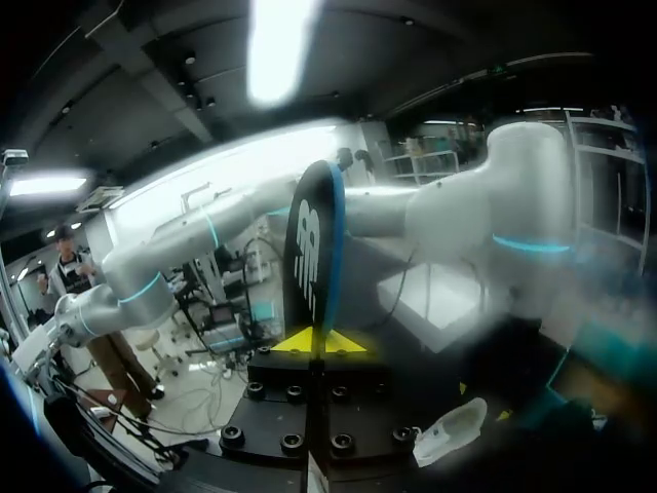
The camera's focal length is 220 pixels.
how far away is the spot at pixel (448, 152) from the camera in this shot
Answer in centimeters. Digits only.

284.2

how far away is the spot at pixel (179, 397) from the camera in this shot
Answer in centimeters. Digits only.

129.1

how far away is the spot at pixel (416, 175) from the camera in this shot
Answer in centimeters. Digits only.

391.7

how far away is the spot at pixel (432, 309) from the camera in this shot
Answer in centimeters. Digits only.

60.6

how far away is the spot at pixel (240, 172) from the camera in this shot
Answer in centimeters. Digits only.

410.4

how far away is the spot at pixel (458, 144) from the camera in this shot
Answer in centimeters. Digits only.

268.3

